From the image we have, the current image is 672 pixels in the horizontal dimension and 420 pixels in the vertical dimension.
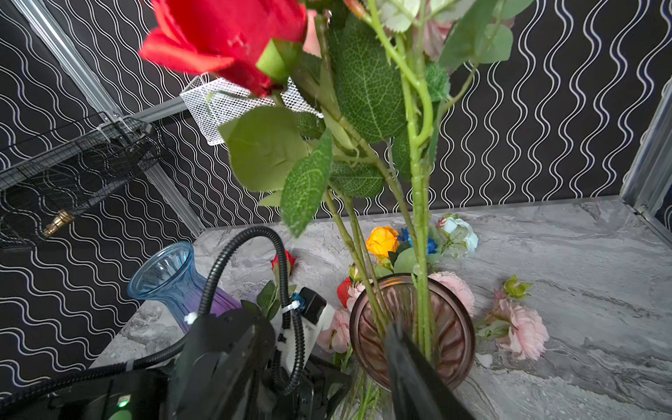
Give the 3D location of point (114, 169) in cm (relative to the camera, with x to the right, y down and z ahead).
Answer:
(-57.2, -8.7, 64.0)

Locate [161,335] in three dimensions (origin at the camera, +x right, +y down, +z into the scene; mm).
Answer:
(-381, 290, 552)

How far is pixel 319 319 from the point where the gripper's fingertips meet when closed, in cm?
20.7

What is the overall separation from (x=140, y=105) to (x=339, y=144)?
77.9cm

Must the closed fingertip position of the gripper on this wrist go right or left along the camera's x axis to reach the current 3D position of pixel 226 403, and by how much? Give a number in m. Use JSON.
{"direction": "left", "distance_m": 0.024}

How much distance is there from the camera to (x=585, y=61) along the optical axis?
39.0cm

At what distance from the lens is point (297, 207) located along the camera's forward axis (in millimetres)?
85

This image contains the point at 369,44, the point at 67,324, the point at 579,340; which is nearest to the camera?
the point at 369,44

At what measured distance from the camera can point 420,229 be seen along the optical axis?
154 mm

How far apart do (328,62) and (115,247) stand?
32.39 inches

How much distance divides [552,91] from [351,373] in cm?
57.8

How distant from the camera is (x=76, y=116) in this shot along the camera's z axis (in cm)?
61.6

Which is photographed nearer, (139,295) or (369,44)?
(369,44)

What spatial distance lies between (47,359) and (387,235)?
2.617ft

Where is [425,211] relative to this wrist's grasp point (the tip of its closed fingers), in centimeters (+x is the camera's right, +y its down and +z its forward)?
(6.6, -4.6, 5.5)

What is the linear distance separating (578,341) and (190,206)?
101.3 cm

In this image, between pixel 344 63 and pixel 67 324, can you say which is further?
pixel 67 324

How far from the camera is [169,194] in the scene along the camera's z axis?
0.814m

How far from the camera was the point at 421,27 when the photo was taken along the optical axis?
9.4cm

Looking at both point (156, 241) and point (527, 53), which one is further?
point (156, 241)

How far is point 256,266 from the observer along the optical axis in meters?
0.632

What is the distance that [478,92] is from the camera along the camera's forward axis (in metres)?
0.453

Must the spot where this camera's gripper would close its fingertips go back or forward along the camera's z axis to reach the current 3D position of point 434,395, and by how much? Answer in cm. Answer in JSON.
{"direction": "back", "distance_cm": 3.4}

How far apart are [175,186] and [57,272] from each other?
1.175 ft

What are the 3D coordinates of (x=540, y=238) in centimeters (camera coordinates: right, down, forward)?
(41.4, 6.2, 44.7)

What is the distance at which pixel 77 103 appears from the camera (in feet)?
2.038

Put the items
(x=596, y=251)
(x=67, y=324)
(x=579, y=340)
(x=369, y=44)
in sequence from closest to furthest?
(x=369, y=44) → (x=579, y=340) → (x=596, y=251) → (x=67, y=324)
